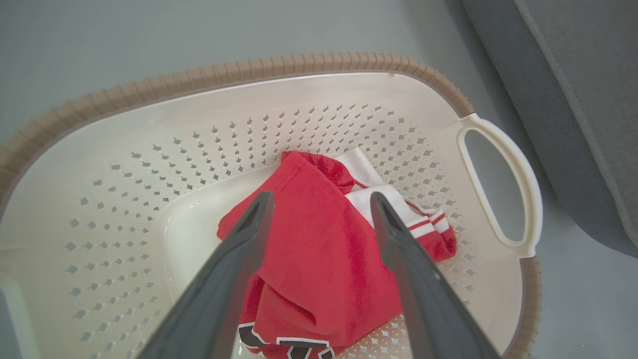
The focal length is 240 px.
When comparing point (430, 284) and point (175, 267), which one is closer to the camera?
point (430, 284)

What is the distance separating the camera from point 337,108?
8.07 inches

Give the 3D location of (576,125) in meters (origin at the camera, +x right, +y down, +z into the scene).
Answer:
(0.337, -0.087, 0.300)

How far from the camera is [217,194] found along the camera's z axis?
247mm

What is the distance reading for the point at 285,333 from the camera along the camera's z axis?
196 mm

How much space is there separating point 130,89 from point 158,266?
16.4 centimetres

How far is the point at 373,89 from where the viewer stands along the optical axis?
0.193 m

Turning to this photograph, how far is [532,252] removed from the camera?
0.177 meters

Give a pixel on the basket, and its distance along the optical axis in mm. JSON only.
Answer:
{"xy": [248, 68], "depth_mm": 132}

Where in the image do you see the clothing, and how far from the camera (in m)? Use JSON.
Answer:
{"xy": [319, 249], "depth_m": 0.202}

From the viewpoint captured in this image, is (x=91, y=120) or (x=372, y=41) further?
(x=372, y=41)

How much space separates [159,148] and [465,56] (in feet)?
1.628

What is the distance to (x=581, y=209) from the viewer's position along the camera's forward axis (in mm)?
335

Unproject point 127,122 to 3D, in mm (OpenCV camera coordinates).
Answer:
(-98, -35, 119)

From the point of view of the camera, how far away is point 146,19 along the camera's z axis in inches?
10.38

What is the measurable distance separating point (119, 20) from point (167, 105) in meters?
0.245

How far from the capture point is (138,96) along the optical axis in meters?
0.111

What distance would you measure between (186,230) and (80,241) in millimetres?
107

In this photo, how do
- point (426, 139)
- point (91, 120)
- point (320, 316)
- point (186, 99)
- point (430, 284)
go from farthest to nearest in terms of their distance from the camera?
point (426, 139)
point (320, 316)
point (186, 99)
point (91, 120)
point (430, 284)
